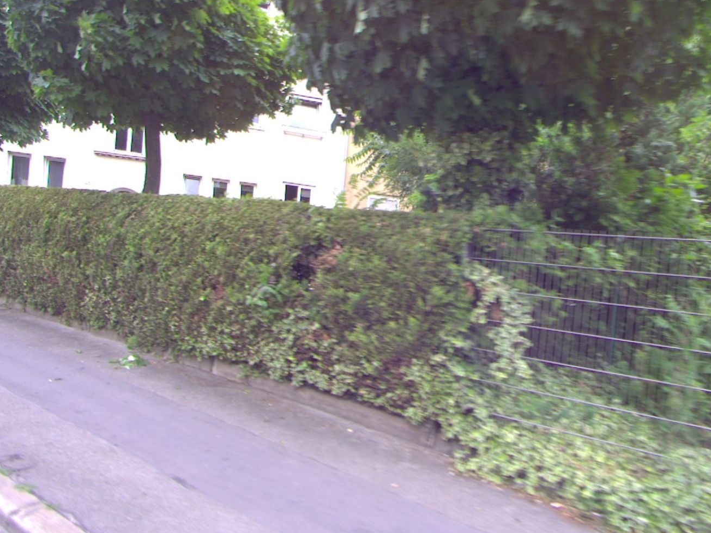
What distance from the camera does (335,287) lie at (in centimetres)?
423

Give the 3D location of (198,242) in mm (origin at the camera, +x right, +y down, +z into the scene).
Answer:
(-1436, -212, 5228)

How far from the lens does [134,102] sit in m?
6.25

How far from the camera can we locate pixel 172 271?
17.8 ft

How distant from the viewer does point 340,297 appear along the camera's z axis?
4.18 m

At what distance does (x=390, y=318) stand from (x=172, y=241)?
262 centimetres

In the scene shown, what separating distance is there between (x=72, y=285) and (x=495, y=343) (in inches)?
207

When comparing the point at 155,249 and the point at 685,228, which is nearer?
the point at 685,228

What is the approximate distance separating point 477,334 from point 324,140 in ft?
53.1

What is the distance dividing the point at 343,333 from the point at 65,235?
4154 mm

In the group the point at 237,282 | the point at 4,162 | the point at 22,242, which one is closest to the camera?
the point at 237,282

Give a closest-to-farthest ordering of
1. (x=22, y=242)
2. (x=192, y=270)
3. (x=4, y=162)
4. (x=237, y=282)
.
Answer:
(x=237, y=282)
(x=192, y=270)
(x=22, y=242)
(x=4, y=162)

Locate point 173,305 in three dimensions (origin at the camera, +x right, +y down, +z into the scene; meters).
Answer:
(-1.75, 0.36, 5.49)

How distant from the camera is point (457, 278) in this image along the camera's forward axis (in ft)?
12.0

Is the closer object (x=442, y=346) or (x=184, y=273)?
(x=442, y=346)

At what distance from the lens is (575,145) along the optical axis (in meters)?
4.25

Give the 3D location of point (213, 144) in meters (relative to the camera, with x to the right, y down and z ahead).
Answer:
(-1.91, -1.61, 7.67)

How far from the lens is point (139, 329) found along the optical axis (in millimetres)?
5962

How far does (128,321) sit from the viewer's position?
608 cm

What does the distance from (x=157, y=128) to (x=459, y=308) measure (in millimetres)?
4792

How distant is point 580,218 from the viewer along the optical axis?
4242 millimetres

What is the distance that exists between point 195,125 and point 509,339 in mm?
5178

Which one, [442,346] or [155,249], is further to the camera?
[155,249]
